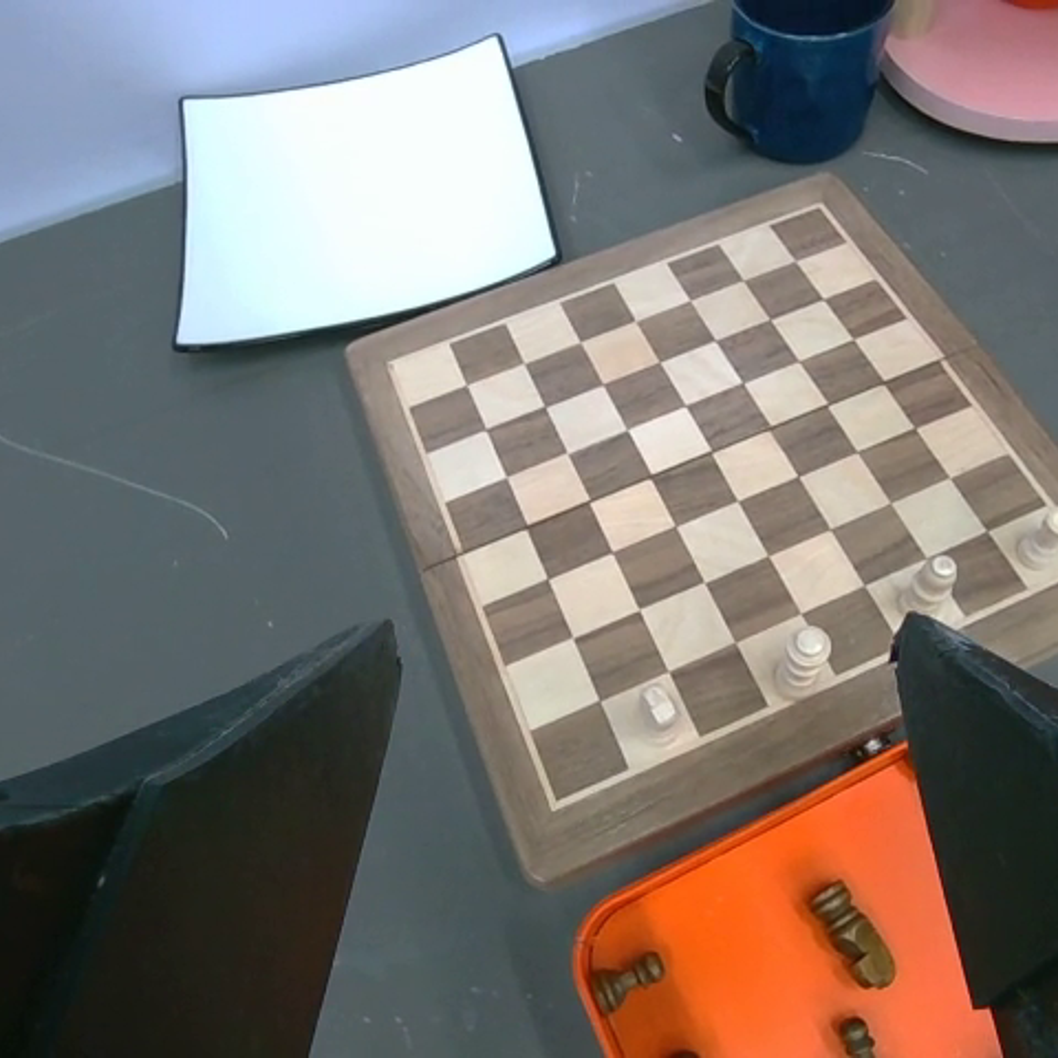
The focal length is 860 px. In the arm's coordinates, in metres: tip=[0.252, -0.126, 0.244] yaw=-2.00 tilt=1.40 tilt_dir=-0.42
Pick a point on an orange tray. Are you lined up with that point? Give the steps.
Orange tray: at (754, 986)
Where the gripper would land if it went straight down: (681, 861)
Error right in the image: about 0.027 m
Error up in the image: about -0.045 m
Image right, in the arm's axes = (cos(yaw), sin(yaw)) = (cos(-2.00), sin(-2.00)) = (-0.416, -0.909)
Image up, in the arm's axes = (-sin(yaw), cos(yaw)) = (0.909, -0.416)
Move = error right * image right + error up * image up = 0.027 * (-0.416, -0.909) + (-0.045) * (0.909, -0.416) = (-0.052, -0.006) m
New position = tip + move = (0.252, -0.126) + (-0.052, -0.006) = (0.200, -0.132) m
Distance to move = sqrt((-0.052)^2 + (-0.006)^2) = 0.052 m
Lined up (within 0.02 m)? 0.052 >= 0.02, so no
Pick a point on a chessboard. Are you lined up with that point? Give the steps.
Chessboard: at (682, 450)
Where the gripper would land if it went straight down: (681, 861)
Error right in the image: about 0.004 m
Error up in the image: about 0.177 m
Image right, in the arm's axes = (cos(yaw), sin(yaw)) = (cos(-2.00), sin(-2.00)) = (-0.416, -0.909)
Image up, in the arm's axes = (-sin(yaw), cos(yaw)) = (0.909, -0.416)
Move = error right * image right + error up * image up = 0.004 * (-0.416, -0.909) + 0.177 * (0.909, -0.416) = (0.159, -0.077) m
New position = tip + move = (0.252, -0.126) + (0.159, -0.077) = (0.411, -0.203) m
Distance to move = sqrt(0.159^2 + (-0.077)^2) = 0.177 m
Lined up (within 0.02 m)? 0.177 >= 0.02, so no
